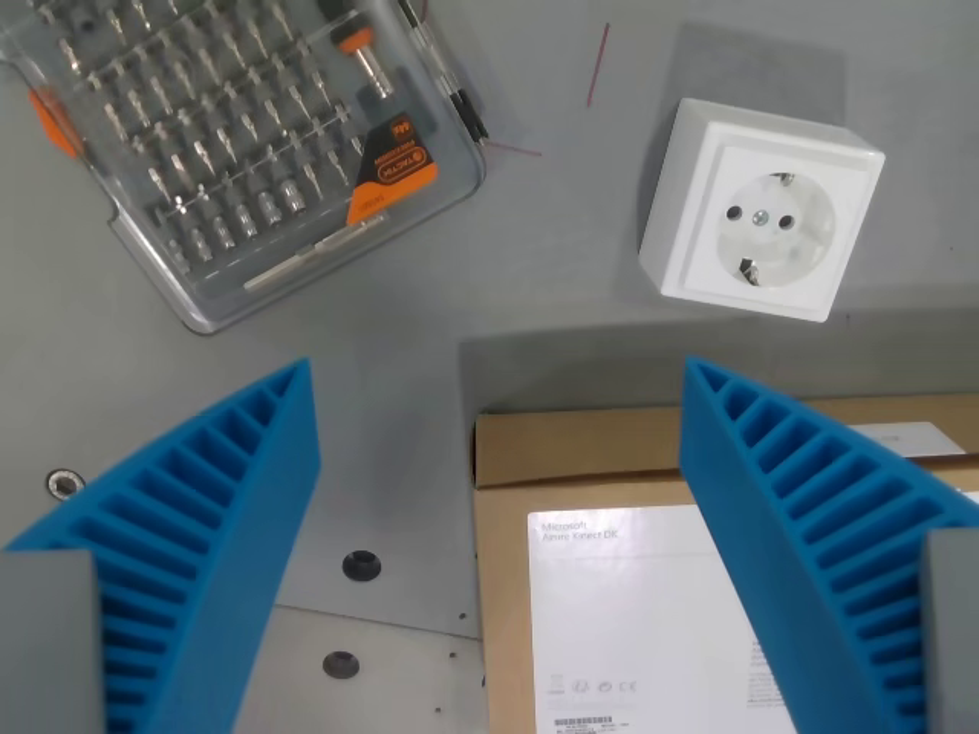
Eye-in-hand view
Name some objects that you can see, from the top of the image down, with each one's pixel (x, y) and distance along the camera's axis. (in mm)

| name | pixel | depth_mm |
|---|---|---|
| screwdriver bit set | [243, 153] | 337 |
| white power socket | [753, 210] | 330 |
| cardboard box | [601, 459] | 355 |

